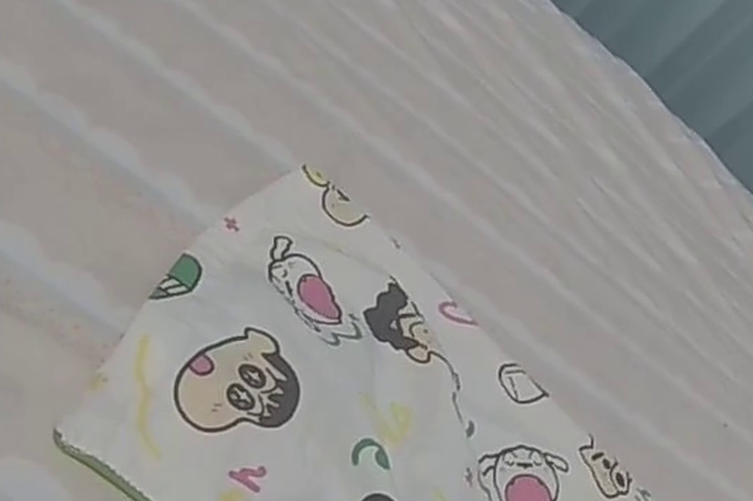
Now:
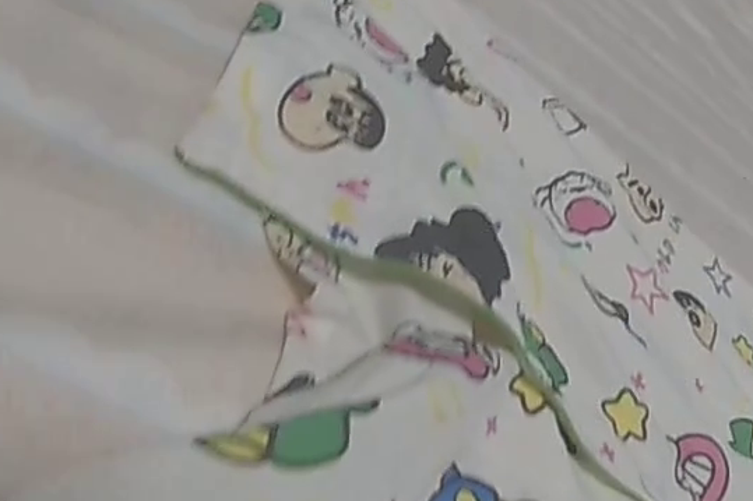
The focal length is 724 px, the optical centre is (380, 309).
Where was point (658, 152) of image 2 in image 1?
[627, 412]
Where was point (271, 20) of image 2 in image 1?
[188, 280]
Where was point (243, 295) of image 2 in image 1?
out of view
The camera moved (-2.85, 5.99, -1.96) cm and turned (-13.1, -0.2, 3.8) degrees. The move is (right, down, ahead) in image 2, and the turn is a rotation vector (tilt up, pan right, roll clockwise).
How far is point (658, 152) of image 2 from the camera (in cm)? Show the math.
In image 1: (627, 412)
Lens distortion: too large to triangulate
Depth ≈ 47.2 cm
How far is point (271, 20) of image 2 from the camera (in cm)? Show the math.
In image 1: (188, 280)
Lens distortion: too large to triangulate
Depth ≈ 28.8 cm
